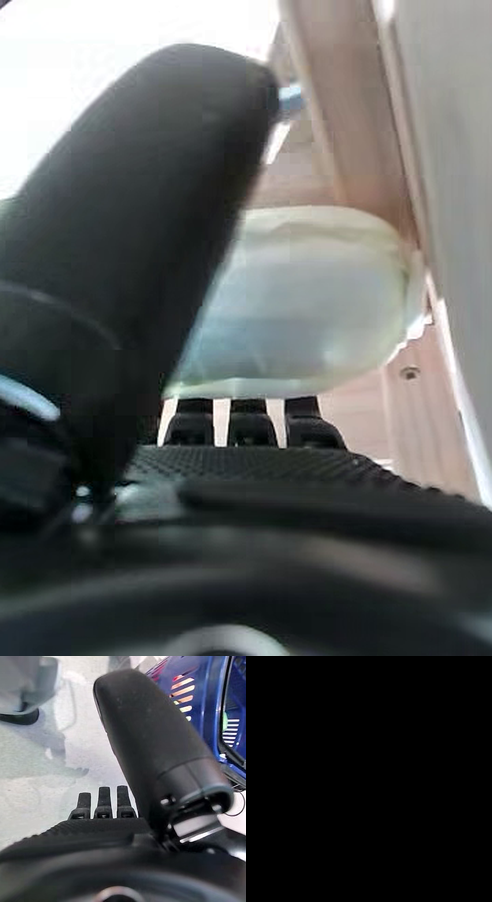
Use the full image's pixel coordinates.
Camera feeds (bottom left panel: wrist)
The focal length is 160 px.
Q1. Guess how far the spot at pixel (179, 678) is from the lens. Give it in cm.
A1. 28.3 cm

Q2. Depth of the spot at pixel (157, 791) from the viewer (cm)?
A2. 5.4 cm

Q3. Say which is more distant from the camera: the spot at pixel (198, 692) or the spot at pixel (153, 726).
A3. the spot at pixel (198, 692)

